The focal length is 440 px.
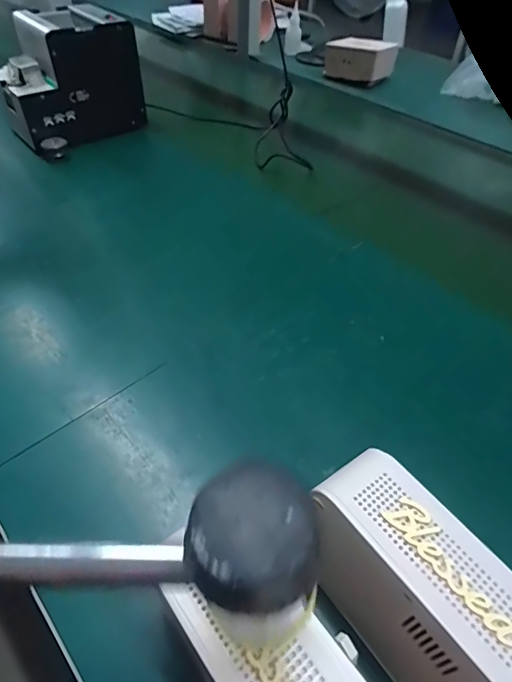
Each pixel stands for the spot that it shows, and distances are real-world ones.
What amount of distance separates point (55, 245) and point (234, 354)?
48.2 centimetres

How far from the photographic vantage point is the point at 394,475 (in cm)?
21.5

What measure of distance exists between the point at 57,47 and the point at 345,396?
0.59 m

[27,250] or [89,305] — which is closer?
[27,250]

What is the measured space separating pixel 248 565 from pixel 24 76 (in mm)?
738

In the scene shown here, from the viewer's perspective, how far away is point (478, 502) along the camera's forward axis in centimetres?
30.4

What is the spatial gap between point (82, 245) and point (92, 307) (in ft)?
0.43

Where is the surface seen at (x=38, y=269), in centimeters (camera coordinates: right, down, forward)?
(-36.5, -12.1, 73.2)

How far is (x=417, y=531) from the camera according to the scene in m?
0.19

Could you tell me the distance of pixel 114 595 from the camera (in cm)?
26.1

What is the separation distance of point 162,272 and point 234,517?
0.82 meters

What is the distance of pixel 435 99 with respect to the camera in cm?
90.9

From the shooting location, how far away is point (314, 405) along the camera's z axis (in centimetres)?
36.2

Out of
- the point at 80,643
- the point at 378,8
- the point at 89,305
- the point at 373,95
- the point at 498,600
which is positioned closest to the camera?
the point at 498,600

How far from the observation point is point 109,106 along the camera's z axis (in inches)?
25.80

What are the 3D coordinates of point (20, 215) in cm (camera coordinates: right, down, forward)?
(-35.7, -19.1, 66.3)

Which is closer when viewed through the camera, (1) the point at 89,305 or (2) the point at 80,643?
(2) the point at 80,643

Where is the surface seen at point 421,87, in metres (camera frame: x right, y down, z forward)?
(0.348, -0.534, 0.921)

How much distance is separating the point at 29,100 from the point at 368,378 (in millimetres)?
584

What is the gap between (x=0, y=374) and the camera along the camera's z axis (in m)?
0.80

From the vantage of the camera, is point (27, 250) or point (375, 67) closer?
point (27, 250)

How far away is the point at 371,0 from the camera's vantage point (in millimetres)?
1247

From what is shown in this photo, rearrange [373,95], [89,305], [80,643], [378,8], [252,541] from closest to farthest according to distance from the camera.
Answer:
[252,541]
[80,643]
[89,305]
[373,95]
[378,8]
